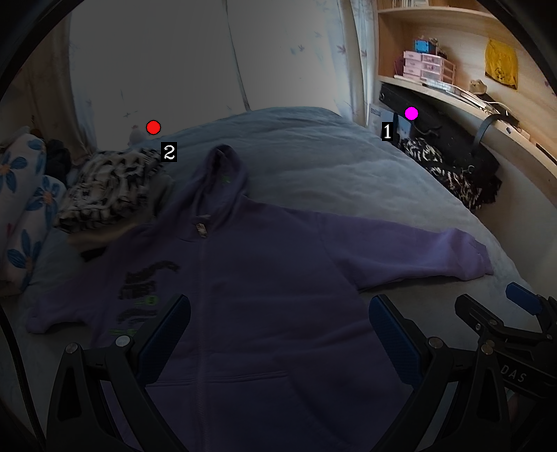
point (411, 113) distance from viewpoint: 0.77 metres
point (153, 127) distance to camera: 1.07 metres
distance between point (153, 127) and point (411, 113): 1.47 metres
